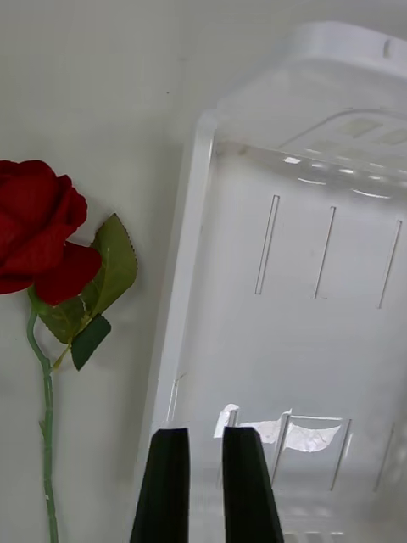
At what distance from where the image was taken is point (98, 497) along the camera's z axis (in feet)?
0.919

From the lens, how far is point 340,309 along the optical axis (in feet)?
0.908

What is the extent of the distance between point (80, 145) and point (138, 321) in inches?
5.26

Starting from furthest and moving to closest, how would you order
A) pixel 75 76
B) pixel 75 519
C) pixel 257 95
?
pixel 75 519 → pixel 75 76 → pixel 257 95

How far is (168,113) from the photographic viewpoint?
234 mm

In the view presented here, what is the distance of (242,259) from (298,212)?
0.184 feet

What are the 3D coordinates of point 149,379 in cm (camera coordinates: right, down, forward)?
(-3.9, 8.5, 26.5)

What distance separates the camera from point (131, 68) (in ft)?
0.741

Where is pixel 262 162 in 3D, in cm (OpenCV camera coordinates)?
(4.7, -8.1, 24.5)

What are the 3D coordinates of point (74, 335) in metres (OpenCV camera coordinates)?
(-0.093, 0.047, 0.247)

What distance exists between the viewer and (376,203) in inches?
10.20

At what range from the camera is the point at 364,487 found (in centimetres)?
30.3

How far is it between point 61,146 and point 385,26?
0.826 ft

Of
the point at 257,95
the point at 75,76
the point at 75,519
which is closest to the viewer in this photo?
the point at 257,95

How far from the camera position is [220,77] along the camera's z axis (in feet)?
0.771

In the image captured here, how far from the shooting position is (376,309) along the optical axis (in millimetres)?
281

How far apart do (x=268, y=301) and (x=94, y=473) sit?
20.3 cm

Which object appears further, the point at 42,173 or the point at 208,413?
the point at 208,413

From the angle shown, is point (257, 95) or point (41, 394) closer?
point (257, 95)

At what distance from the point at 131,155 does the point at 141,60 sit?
63 millimetres

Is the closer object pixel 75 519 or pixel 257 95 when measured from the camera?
pixel 257 95

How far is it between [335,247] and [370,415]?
155 mm

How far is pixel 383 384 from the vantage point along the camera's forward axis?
29.2 centimetres
